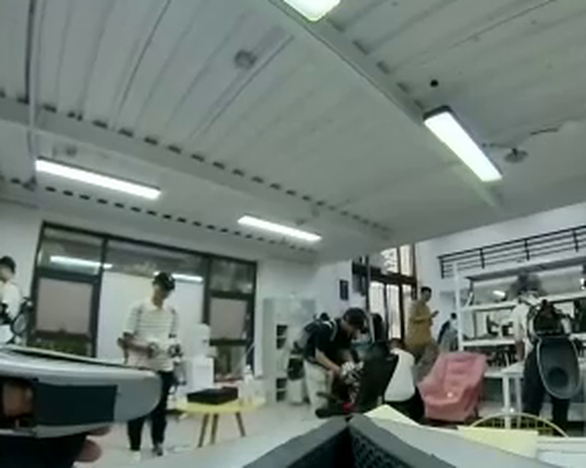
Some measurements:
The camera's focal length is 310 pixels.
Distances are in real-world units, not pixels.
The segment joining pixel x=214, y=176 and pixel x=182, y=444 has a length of 2.70 m.
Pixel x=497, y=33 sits 1.44 m from the camera.
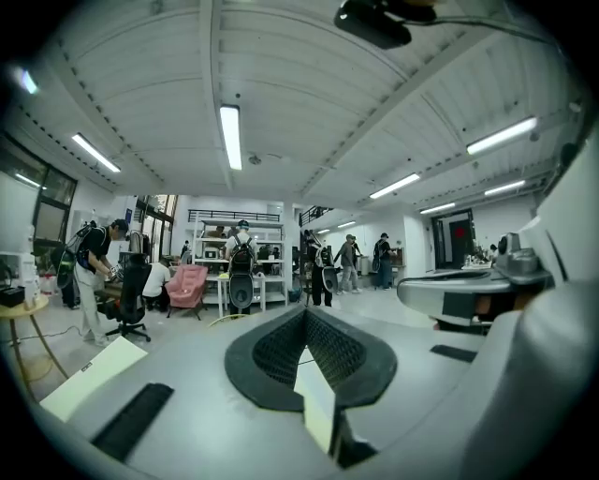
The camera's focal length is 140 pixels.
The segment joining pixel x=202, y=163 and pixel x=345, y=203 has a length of 3.92 m.
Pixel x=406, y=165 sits 2.24 m from the camera.
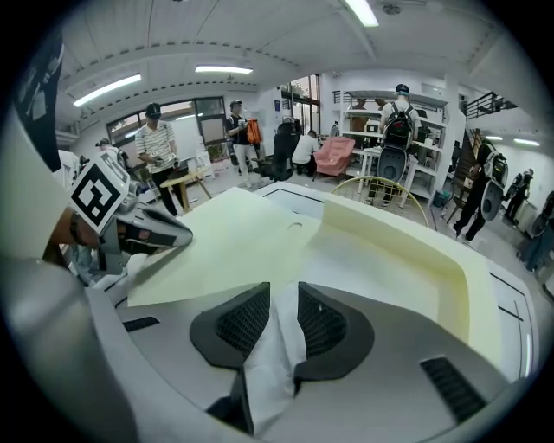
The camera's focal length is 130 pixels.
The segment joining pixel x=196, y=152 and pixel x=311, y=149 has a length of 2.91 m.
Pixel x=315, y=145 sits 2.57 m from the camera.
